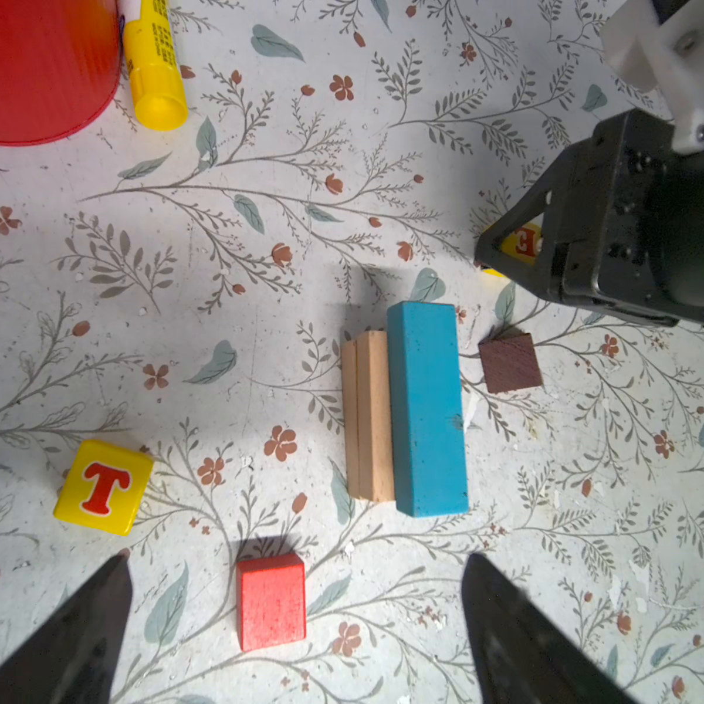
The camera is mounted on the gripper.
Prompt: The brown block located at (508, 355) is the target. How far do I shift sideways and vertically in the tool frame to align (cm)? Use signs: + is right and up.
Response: (12.9, -2.0)

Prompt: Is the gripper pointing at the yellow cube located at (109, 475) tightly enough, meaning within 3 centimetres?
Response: nope

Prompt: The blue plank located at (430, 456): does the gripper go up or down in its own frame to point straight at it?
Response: down

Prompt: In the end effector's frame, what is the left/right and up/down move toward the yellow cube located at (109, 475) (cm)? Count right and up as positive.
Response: (-7.4, -2.6)

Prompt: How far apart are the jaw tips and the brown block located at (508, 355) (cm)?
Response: 19.7

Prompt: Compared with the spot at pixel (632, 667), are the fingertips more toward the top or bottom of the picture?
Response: top

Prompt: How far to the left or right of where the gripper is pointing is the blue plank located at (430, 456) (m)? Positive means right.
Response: 0.061

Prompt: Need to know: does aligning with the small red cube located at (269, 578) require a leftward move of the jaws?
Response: yep

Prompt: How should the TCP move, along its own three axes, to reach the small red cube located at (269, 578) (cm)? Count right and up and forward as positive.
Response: (-1.0, -7.6, 5.5)

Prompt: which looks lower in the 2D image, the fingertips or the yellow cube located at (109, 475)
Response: the fingertips

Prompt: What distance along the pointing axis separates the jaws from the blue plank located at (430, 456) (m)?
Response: 0.075

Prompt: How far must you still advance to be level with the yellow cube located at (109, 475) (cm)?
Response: 6.2

